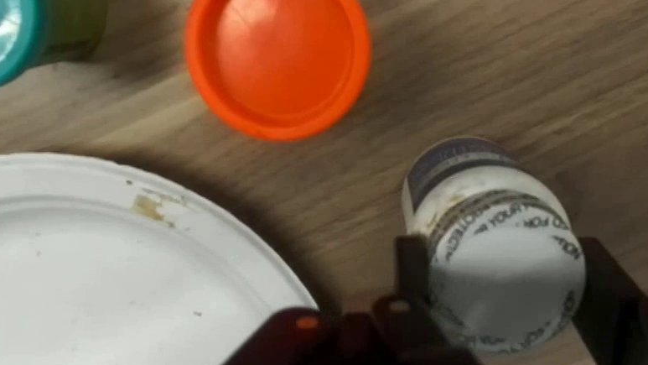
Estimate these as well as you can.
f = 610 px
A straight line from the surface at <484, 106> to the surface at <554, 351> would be 4.1 inches long.
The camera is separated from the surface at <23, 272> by 10.0 inches.
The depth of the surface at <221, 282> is 9.6 inches.
